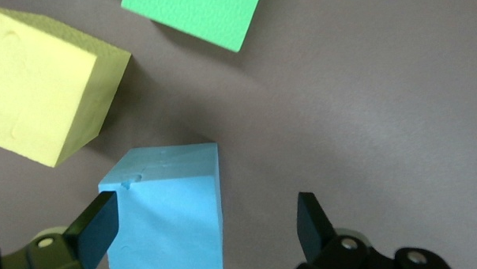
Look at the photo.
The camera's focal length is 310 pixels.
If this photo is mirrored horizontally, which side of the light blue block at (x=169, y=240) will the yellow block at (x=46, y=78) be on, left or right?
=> Right
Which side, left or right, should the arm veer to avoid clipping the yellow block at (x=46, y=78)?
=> Right
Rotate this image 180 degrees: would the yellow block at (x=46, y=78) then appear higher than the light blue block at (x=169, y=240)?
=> No
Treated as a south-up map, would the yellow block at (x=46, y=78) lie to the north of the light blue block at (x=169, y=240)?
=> No
